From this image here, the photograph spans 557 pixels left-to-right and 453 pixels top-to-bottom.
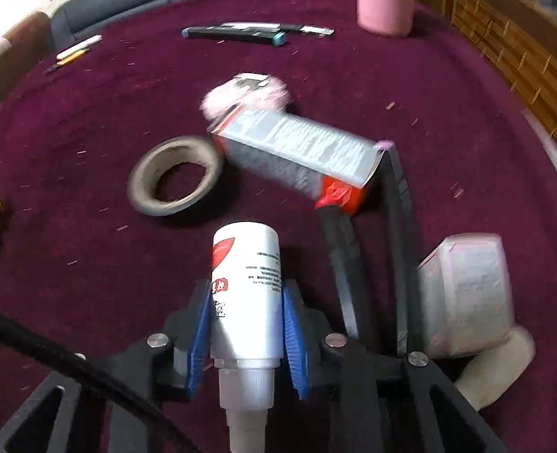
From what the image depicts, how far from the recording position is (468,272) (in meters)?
0.09

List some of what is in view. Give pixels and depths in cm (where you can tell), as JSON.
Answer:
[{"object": "pink-white packet", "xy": [467, 292], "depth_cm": 8.7}, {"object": "white tube", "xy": [496, 368]}, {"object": "pink puff", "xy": [245, 96], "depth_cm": 16.5}, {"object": "white spray bottle", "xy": [247, 274], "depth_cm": 10.6}, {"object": "tape roll", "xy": [175, 179], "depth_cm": 17.0}]

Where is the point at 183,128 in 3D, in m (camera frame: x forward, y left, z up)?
(0.194, 0.072, 0.076)

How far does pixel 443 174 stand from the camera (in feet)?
0.50

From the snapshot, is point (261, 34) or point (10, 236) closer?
point (10, 236)

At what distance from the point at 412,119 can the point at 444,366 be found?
0.536 feet

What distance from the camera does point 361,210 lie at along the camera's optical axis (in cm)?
14.7

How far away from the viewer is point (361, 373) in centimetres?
6.8

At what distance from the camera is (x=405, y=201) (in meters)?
0.13

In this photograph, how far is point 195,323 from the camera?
0.09 meters

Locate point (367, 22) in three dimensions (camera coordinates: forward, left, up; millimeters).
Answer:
(246, -114, 234)

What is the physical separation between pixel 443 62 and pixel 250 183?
0.25m

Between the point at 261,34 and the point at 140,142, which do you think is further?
the point at 261,34

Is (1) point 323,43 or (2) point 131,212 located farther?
(1) point 323,43

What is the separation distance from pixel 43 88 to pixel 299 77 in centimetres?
46.2

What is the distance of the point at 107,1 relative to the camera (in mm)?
824

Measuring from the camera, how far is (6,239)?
6.34 inches

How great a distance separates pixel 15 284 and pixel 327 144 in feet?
0.81
